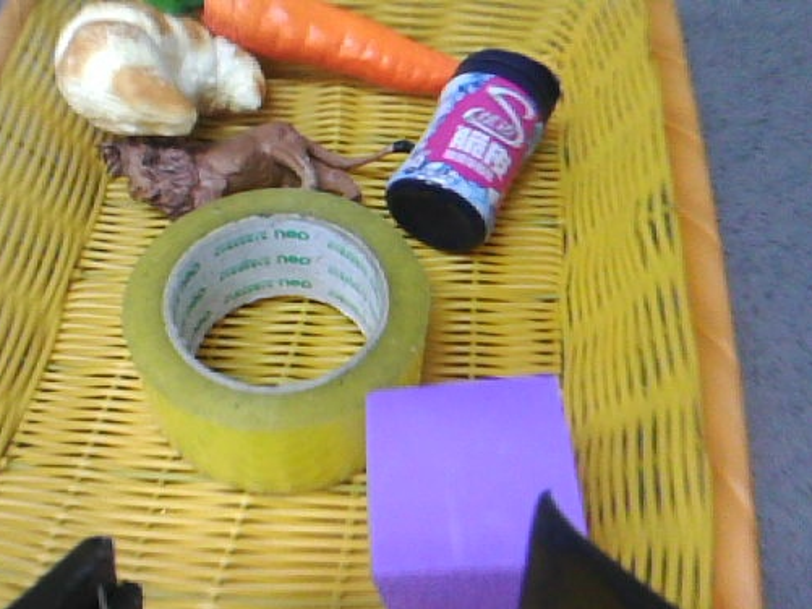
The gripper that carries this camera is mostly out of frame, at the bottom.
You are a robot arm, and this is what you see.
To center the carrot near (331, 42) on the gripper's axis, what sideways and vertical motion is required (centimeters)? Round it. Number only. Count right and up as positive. +1, +8
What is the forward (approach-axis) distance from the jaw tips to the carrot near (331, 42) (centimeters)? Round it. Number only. 32
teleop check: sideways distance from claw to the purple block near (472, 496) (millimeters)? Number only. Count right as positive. +41
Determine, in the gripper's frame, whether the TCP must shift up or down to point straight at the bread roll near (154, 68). up
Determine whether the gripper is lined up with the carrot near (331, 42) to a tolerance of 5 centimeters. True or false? False
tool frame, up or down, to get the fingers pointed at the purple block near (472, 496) down
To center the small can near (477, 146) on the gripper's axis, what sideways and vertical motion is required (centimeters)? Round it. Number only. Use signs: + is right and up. +6, +4
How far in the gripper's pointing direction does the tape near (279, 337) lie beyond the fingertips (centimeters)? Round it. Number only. 22
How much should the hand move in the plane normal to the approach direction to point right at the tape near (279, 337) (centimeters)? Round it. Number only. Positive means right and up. -2, -4
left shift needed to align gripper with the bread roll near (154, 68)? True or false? True
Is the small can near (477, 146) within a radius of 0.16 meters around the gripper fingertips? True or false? False
